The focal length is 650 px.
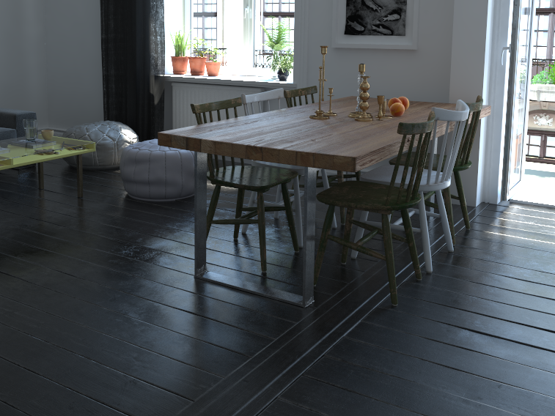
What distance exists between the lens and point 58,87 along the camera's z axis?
6790 mm

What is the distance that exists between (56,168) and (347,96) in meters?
2.57

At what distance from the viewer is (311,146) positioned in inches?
108

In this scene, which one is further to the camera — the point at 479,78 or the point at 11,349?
the point at 479,78

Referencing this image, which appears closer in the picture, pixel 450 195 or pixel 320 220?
pixel 450 195

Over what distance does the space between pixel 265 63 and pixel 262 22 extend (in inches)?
15.1

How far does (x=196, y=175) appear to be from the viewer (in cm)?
307

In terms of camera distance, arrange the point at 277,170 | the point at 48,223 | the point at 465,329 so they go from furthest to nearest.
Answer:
the point at 48,223 > the point at 277,170 > the point at 465,329

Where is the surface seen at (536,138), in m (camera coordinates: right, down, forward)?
(4.92, -1.35, 12.47)

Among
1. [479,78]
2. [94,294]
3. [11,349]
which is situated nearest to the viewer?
[11,349]

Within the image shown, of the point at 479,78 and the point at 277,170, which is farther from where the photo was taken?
the point at 479,78

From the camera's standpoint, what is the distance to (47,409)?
213 centimetres

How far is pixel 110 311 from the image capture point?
282 centimetres

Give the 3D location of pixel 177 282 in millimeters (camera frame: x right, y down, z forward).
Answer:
(-483, 353, 3155)

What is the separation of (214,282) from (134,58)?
350cm

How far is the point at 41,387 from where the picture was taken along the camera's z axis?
7.36ft

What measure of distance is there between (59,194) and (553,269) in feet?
10.7

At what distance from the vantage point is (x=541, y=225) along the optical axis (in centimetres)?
421

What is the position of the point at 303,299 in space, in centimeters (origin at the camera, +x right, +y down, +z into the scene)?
(11, 40, 291)

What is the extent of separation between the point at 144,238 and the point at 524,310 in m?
2.03

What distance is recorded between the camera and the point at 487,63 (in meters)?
4.38

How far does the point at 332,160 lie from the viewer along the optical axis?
2578mm

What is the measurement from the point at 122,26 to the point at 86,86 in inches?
36.7
